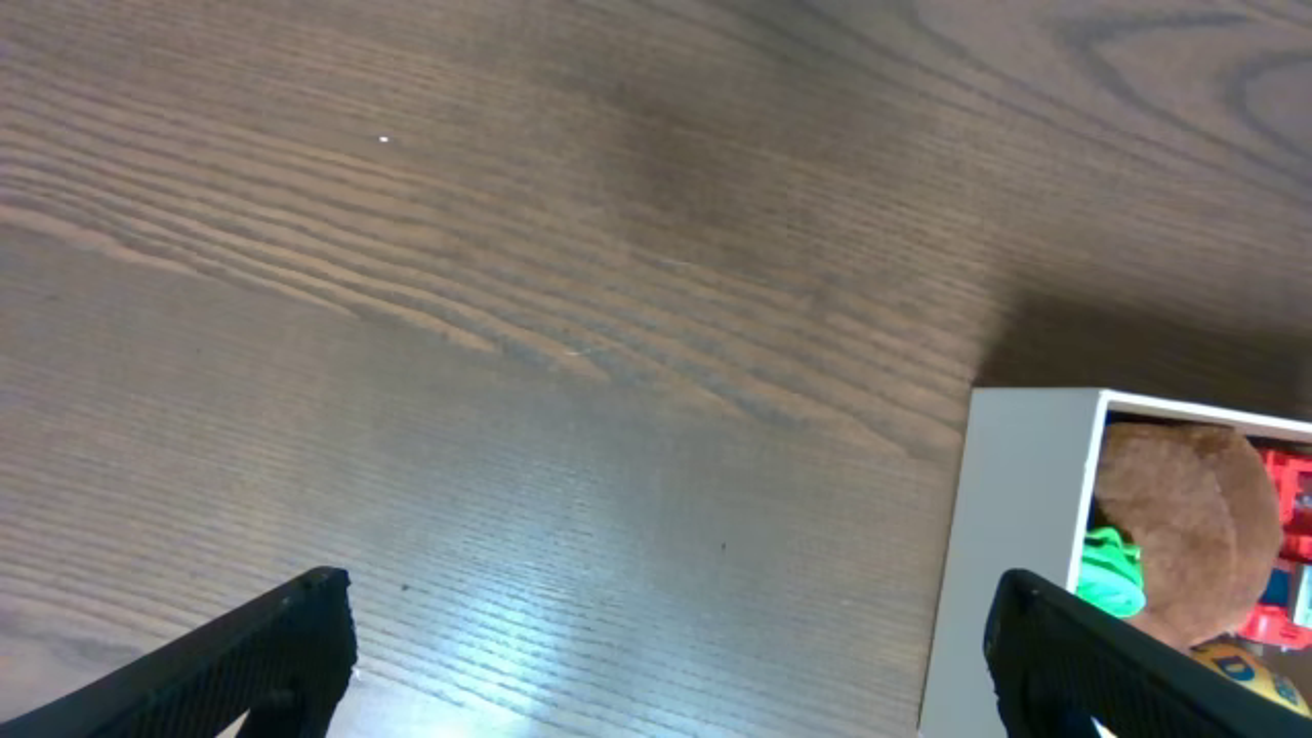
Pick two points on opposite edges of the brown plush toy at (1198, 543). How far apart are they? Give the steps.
Real size ≈ 9.2 cm
Endpoints: (1165, 426), (1224, 631)
Size in the image = √((1224 - 1165)² + (631 - 426)²) = 213 px
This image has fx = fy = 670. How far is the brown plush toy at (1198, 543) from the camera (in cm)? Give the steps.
Distance = focal length × real size / size in the image = 670 × 9.2 / 213 = 28.9 cm
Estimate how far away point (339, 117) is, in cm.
34.6
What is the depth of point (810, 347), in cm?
35.5
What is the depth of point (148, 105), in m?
0.34
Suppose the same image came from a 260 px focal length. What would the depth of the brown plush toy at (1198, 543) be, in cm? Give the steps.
Distance = focal length × real size / size in the image = 260 × 9.2 / 213 = 11.2 cm
